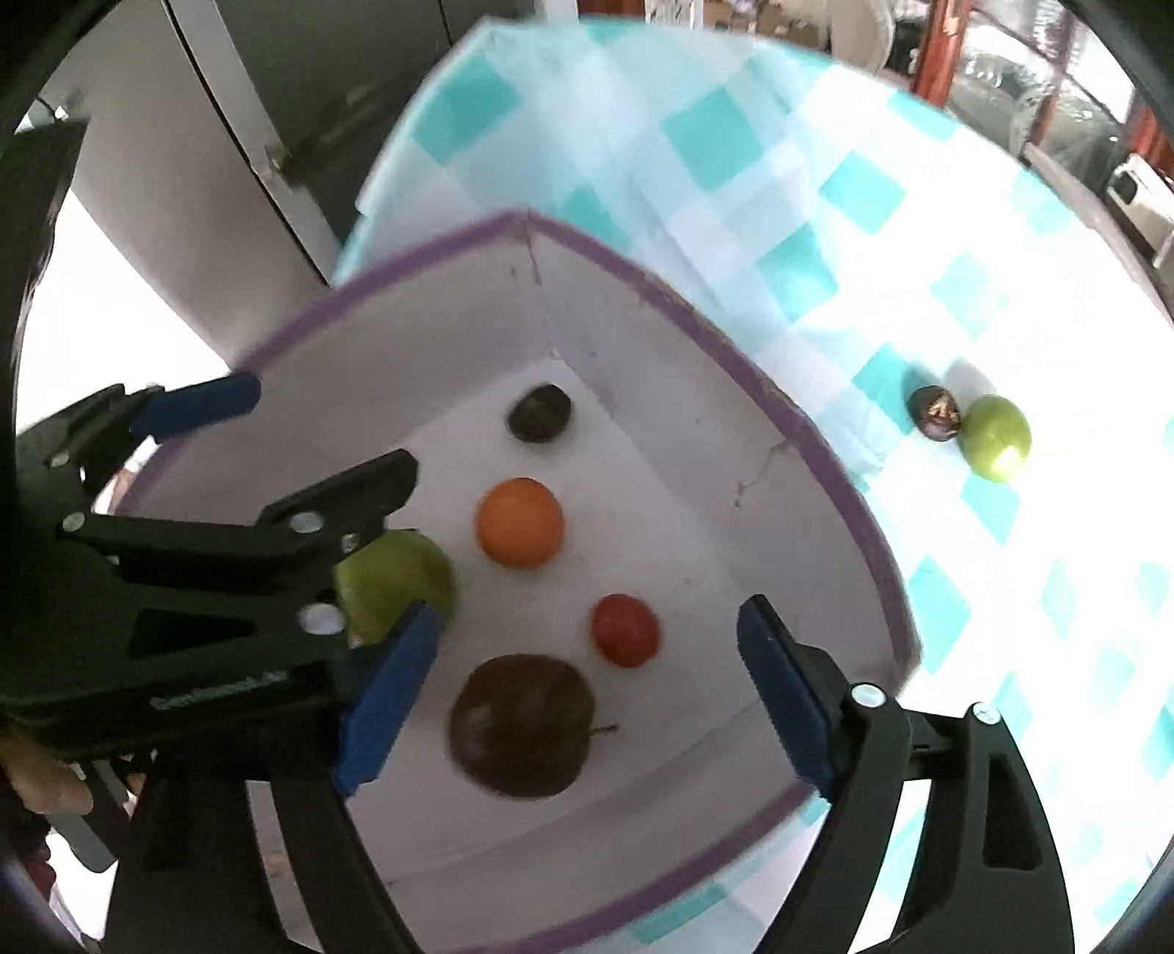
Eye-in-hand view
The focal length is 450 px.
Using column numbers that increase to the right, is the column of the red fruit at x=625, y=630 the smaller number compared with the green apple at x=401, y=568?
no
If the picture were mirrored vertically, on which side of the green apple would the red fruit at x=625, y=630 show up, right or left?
right
